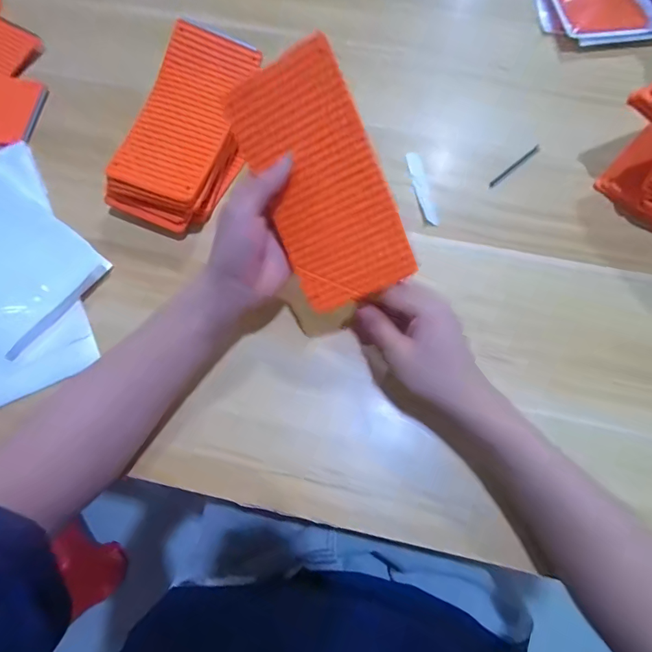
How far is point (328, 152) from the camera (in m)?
0.323
